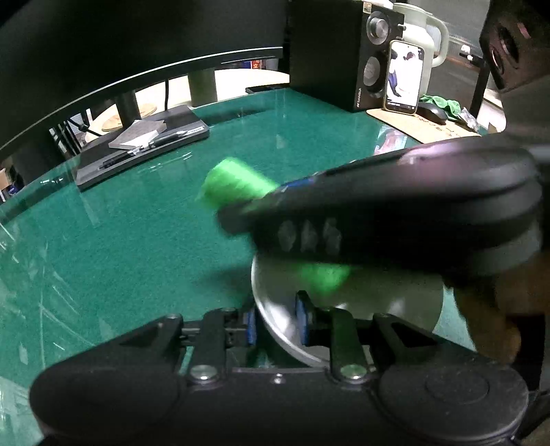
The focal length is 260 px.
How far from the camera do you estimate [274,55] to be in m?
0.35

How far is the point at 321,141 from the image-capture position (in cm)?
35.0

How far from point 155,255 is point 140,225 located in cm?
5.0

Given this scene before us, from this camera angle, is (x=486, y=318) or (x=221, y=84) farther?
(x=221, y=84)

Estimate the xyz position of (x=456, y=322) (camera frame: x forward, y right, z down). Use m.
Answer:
(0.163, 0.145, 0.070)

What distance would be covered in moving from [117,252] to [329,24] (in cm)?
50.6

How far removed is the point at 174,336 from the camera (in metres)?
0.08

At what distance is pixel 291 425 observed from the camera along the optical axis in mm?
43

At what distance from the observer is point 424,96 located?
525 millimetres

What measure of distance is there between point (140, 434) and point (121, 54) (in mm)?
394

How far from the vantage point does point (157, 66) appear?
272 mm

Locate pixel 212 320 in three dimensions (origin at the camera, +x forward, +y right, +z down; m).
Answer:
(0.088, -0.024, 0.031)

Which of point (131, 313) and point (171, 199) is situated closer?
point (131, 313)

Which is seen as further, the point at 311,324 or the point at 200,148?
the point at 200,148

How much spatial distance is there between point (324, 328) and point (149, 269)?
17.1cm

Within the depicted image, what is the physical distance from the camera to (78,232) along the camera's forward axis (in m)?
0.23

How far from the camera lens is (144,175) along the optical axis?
0.995 ft
